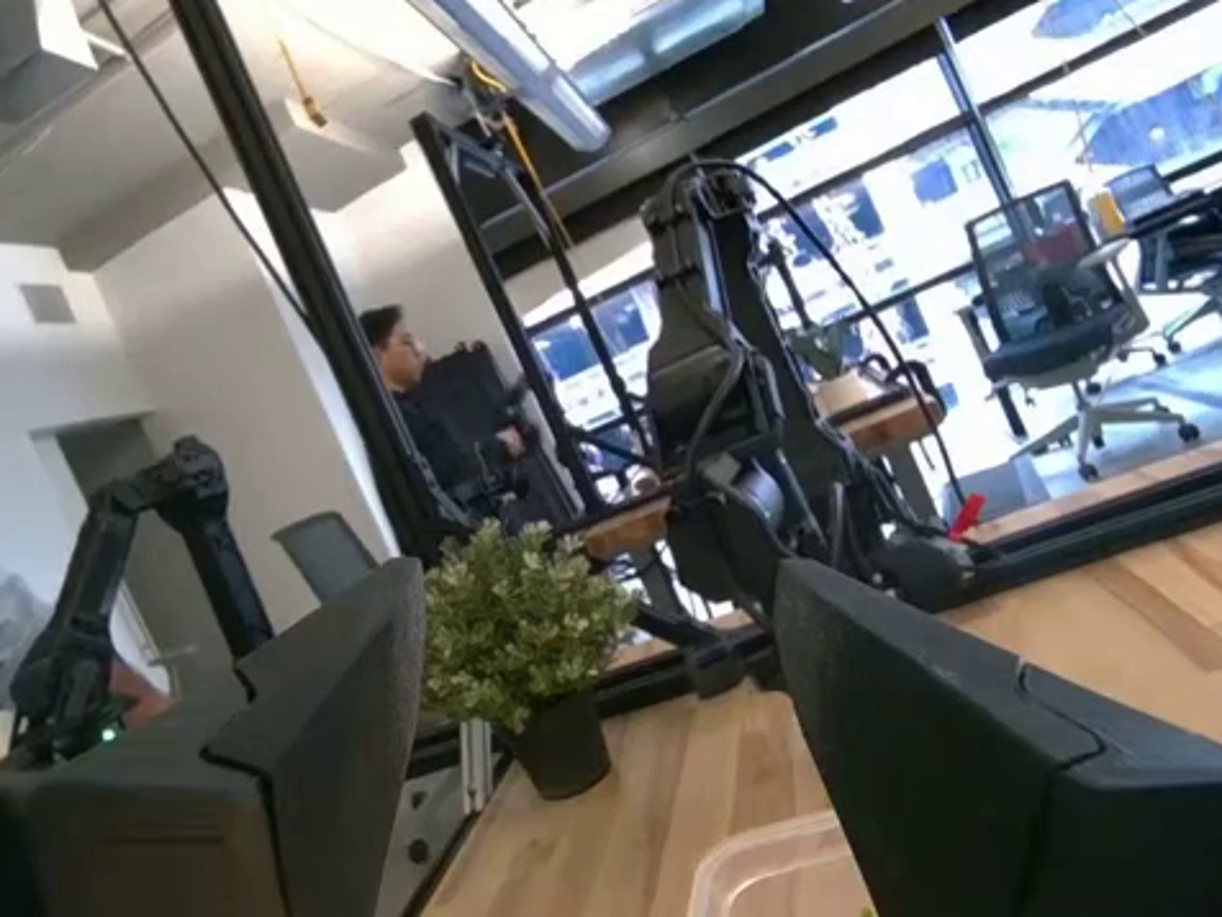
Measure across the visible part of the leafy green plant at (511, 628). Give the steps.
Physical size ≈ 15.9 cm
Opposite edges: (461, 718), (563, 539)
Apparent size = √((563 − 461)² + (718 − 539)²) = 206 px
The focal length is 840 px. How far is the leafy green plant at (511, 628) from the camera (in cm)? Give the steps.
Distance = focal length × physical size ÷ apparent size = 840 × 15.9 ÷ 206 = 64.8 cm
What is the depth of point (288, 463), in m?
4.011
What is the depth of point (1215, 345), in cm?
436.8
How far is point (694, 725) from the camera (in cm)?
70.9
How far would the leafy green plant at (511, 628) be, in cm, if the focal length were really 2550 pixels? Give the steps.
Distance = focal length × physical size ÷ apparent size = 2550 × 15.9 ÷ 206 = 196.8 cm
